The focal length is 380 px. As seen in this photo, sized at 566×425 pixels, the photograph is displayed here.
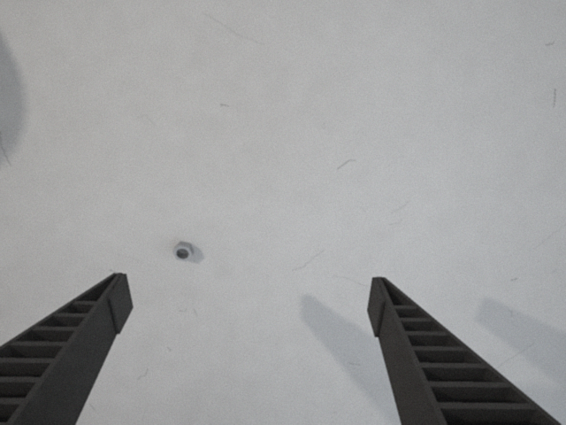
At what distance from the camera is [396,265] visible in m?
0.223

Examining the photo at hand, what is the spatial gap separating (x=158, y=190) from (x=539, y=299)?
0.239 m

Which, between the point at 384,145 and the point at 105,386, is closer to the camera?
the point at 384,145

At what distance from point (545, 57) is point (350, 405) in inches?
9.90

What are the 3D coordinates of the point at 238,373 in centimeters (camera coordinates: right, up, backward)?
(-3.1, -11.2, -26.3)

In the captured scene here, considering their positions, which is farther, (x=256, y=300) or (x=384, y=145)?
(x=256, y=300)

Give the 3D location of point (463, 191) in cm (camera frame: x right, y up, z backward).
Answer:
(9.7, 1.1, -20.2)

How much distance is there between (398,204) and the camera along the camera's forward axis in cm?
20.4

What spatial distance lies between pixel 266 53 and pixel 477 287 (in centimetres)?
18.4

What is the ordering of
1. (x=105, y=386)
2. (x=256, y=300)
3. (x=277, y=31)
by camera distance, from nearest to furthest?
(x=277, y=31) → (x=256, y=300) → (x=105, y=386)

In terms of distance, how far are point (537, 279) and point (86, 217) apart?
0.265 meters

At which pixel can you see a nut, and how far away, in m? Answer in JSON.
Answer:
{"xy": [181, 255], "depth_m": 0.213}

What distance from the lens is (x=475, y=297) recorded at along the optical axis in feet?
0.774

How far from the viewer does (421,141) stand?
188mm

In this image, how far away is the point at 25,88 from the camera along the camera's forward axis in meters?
0.172

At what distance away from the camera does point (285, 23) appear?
0.532 feet

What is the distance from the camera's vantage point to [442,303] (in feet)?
0.780

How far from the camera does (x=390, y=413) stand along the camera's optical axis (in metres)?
0.287
